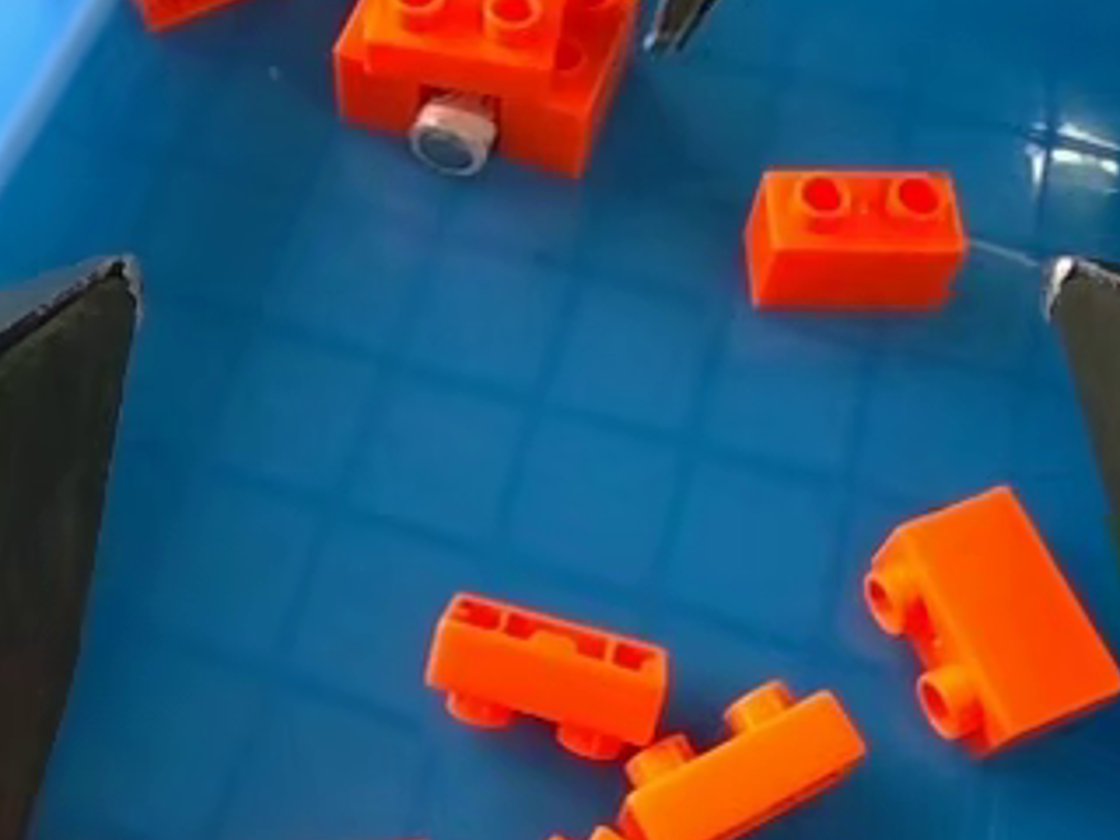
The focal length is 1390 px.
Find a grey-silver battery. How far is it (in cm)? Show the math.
Pixel: (453, 134)
Endpoints: (415, 115), (490, 153)
Size in the image = √((490 − 415)² + (153 − 115)²) = 84 px
True size ≈ 1.4 cm
Depth = focal length × true size / size in the image = 1390 × 1.4 / 84 = 23.2 cm
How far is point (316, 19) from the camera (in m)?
0.25
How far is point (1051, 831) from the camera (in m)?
0.18
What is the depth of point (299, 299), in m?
0.22
